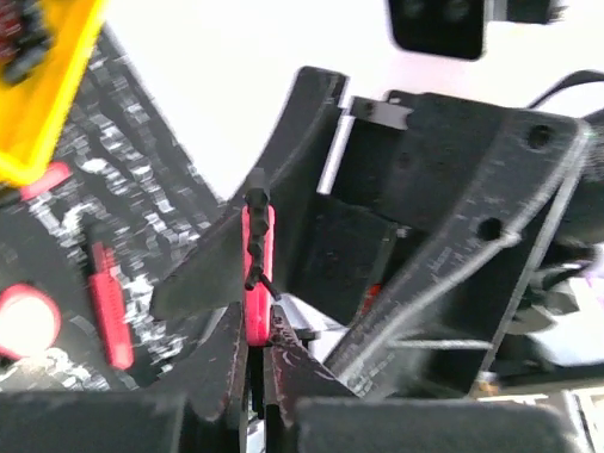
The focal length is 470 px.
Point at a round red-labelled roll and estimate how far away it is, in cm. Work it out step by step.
Position in the image: (18, 328)
Edge pixels: (4, 357), (39, 291)
Size in pixels = sqrt((39 - 4)^2 + (357 - 291)^2) = 75 px
True size ≈ 6.2 cm
Distance from the camera = focal length * true size / size in pixels = 470 * 6.2 / 75 = 38.9 cm
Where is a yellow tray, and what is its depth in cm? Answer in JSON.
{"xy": [22, 117], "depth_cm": 45.6}
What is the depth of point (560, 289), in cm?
27.5
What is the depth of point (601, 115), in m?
0.212
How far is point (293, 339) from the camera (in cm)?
10.8
